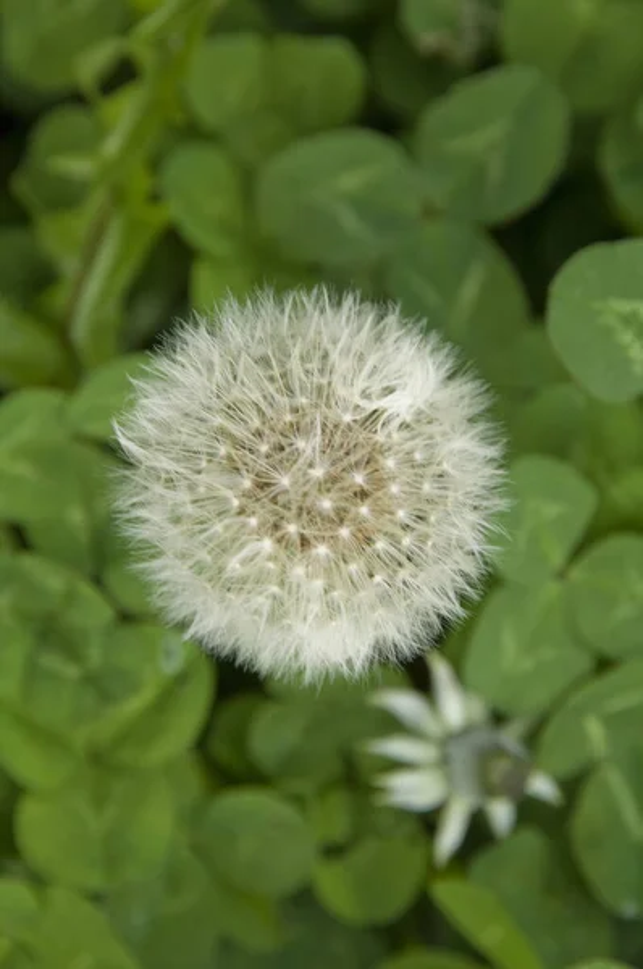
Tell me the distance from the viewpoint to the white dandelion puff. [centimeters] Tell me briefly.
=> Around 19.7 centimetres.
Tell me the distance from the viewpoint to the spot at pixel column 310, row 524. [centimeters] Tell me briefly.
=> Around 19.7 centimetres.
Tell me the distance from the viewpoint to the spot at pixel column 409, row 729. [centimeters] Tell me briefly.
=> Around 24.5 centimetres.
